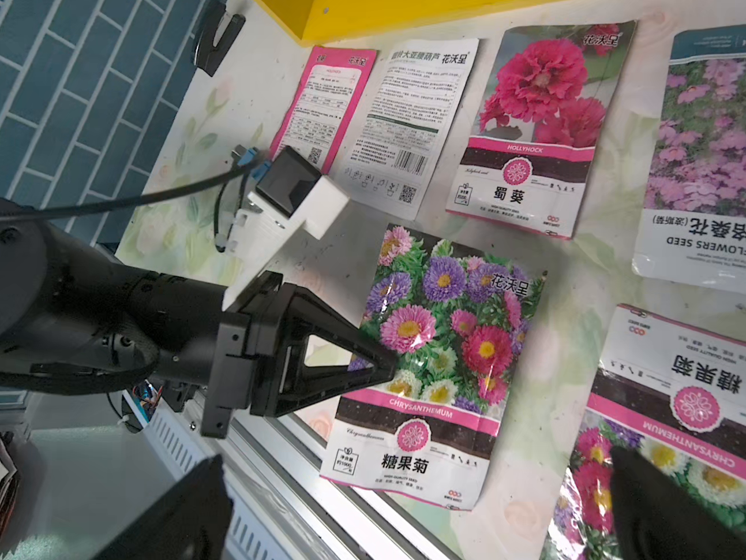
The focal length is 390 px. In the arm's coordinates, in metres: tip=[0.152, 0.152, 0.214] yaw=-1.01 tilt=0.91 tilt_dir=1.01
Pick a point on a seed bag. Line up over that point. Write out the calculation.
Seed bag: pixel (450, 307)
Going straight down, the gripper lands at: (558, 419)
Error right in the picture ≈ -0.046 m
Error up in the picture ≈ 0.063 m
Picture right, in the arm's axes = (cos(yaw), sin(yaw)) = (cos(-1.01), sin(-1.01)) = (0.532, -0.847)
Picture up, in the arm's axes = (-sin(yaw), cos(yaw)) = (0.847, 0.532)
Move = error right × picture right + error up × picture up = -0.046 × (0.532, -0.847) + 0.063 × (0.847, 0.532) = (0.029, 0.072) m
New position = tip + move = (0.152, 0.152) + (0.029, 0.072) = (0.181, 0.224) m
Length of the move = √(0.029² + 0.072²) = 0.078 m
Lined up already (within 0.02 m)? 0.078 ≥ 0.02, so no
